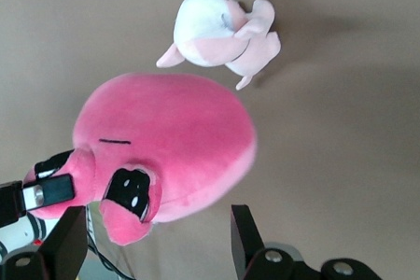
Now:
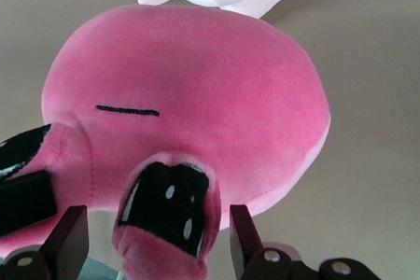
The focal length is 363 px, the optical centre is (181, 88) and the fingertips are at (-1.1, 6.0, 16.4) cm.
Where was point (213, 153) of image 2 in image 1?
[160, 165]
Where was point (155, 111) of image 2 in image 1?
[128, 141]
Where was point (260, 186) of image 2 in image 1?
[194, 185]
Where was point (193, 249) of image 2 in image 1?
[138, 212]
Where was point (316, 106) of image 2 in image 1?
[236, 136]
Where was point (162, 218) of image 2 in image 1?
[120, 195]
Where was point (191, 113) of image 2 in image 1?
[148, 142]
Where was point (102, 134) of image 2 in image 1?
[101, 155]
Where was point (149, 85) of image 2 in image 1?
[127, 126]
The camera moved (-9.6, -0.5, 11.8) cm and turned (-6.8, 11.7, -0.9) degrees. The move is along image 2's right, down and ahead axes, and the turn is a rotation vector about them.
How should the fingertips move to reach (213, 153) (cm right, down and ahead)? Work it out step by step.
Match in image 1: (160, 165)
Lens distortion: small
Corrected for the turn = (160, 165) rotated by (6.8, -11.7, 0.9) degrees = (84, 122)
Disparity in x = 84 - 213 = -129 px
Pixels from centre = 84 - 181 = -97 px
Depth = (focal length * move right - pixels from centre * move ahead) / disparity = (363 * (-9.6) - (-97) * 11.8) / (-129) = (-3484.8 - (-1144.6)) / (-129) = -2340.2 / (-129) = 18.1 cm
Right of the camera = (x - centre x) * depth / focal length = (213 - 181) * 18.1 / 363 = 1.6 cm
Down from the camera = (y - centre y) * depth / focal length = (153 - 88) * 18.1 / 363 = 3.2 cm
From the fingertips = (right, down, depth) - fingertips = (1.6, 3.2, 18.1) - (-1.1, 6.0, 16.4) = (2.7, -2.8, 1.7) cm
Between the fingers? no
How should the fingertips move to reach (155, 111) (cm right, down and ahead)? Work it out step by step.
Match in image 1: (128, 141)
Lens distortion: small
Corrected for the turn = (128, 141) rotated by (6.8, -11.7, 0.9) degrees = (49, 98)
Disparity in x = 49 - 155 = -106 px
Pixels from centre = 49 - 181 = -132 px
Depth = (focal length * move right - pixels from centre * move ahead) / disparity = (363 * (-9.6) - (-132) * 11.8) / (-106) = (-3484.8 - (-1557.6)) / (-106) = -1927.2 / (-106) = 18.2 cm
Right of the camera = (x - centre x) * depth / focal length = (155 - 181) * 18.2 / 363 = -1.3 cm
Down from the camera = (y - centre y) * depth / focal length = (111 - 88) * 18.2 / 363 = 1.2 cm
From the fingertips = (right, down, depth) - fingertips = (-1.3, 1.2, 18.2) - (-1.1, 6.0, 16.4) = (-0.2, -4.8, 1.8) cm
Between the fingers? no
